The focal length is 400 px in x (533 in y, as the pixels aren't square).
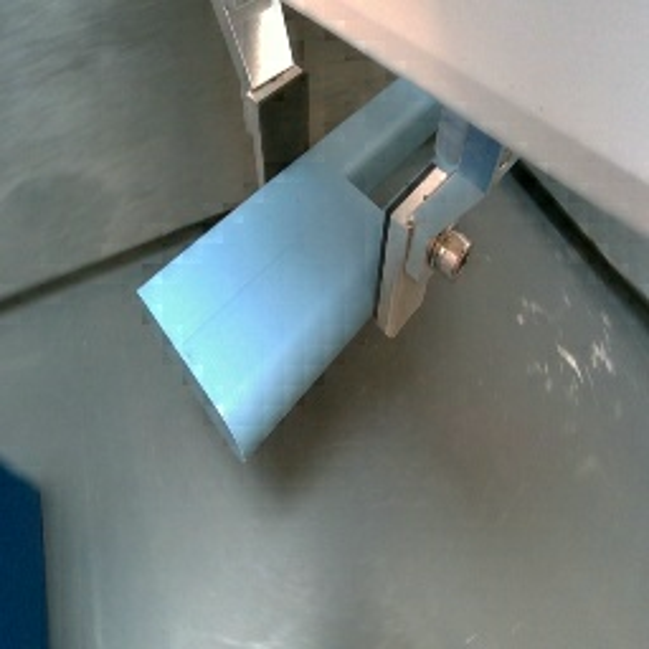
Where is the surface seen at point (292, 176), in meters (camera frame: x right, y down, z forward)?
(-0.009, -0.043, 0.154)

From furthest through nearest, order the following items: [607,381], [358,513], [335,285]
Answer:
[607,381] > [358,513] > [335,285]

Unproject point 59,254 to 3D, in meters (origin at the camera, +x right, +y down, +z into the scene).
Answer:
(-0.131, -0.026, 0.199)

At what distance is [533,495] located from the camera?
15.3cm

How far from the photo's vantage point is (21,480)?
14.8 centimetres

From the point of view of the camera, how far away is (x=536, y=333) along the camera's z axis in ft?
0.614

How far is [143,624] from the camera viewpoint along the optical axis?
0.137m

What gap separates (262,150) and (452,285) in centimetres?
10.9

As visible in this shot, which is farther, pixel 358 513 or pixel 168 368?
pixel 168 368

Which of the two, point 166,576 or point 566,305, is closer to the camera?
point 166,576

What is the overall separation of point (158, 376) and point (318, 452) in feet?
0.258

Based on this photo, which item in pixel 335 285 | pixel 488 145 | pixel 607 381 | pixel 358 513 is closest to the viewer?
pixel 488 145

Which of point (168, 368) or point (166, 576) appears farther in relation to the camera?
point (168, 368)

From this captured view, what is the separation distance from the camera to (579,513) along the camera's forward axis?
0.492 ft

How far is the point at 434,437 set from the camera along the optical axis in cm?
16.5

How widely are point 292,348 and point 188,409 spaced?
2.95 inches

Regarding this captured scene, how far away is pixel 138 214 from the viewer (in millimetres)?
206

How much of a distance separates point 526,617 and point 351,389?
3.50 inches

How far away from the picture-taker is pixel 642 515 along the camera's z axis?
0.149 metres

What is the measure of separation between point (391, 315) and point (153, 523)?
0.357ft

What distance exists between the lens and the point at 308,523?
15.1 cm

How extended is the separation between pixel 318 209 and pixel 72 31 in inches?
5.67

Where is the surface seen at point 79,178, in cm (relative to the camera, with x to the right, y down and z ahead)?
(-11.9, -5.5, 19.7)
